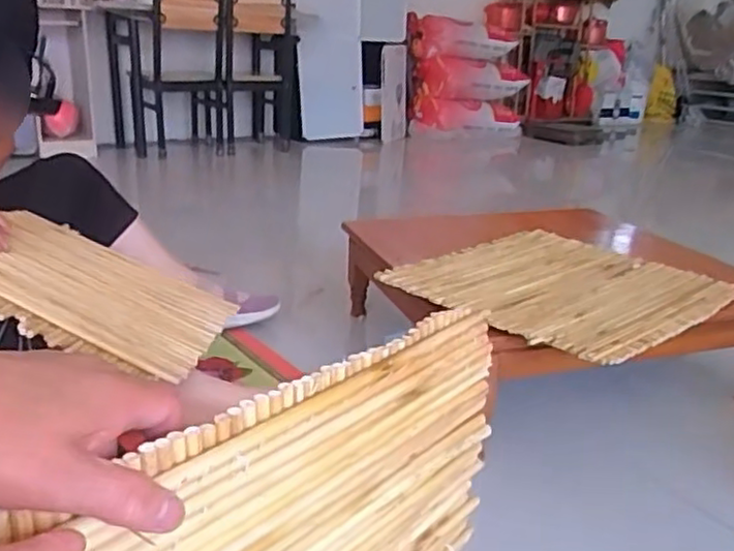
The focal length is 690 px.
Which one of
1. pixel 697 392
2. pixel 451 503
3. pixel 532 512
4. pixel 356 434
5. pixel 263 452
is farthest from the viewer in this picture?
pixel 697 392

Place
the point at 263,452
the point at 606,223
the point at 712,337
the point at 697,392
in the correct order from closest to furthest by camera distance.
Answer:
the point at 263,452, the point at 712,337, the point at 697,392, the point at 606,223

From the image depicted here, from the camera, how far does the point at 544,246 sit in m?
1.382

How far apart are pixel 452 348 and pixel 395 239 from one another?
1.258m

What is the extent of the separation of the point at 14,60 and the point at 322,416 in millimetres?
978

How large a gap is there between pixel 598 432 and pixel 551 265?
12.50 inches

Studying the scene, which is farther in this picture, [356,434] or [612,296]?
[612,296]

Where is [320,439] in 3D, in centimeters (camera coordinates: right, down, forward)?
(-2.4, 8.7, 36.7)

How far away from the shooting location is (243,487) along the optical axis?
0.332 m

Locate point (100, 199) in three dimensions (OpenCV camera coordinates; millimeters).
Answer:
(-553, -159, 1442)

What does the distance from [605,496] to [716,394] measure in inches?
16.81

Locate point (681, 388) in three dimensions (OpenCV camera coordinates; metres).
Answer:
(0.640, 0.229, 1.393)

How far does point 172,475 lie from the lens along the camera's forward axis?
299 mm

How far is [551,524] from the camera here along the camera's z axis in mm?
1033

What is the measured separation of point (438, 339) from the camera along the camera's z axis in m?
0.441

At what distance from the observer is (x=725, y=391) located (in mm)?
1355

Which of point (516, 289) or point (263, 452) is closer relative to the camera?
point (263, 452)

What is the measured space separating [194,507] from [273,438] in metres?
0.049

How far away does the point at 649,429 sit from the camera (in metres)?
1.241

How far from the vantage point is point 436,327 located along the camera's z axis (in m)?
0.444

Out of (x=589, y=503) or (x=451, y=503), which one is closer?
(x=451, y=503)

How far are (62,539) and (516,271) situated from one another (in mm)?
1069

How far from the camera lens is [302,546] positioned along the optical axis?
37.8 cm
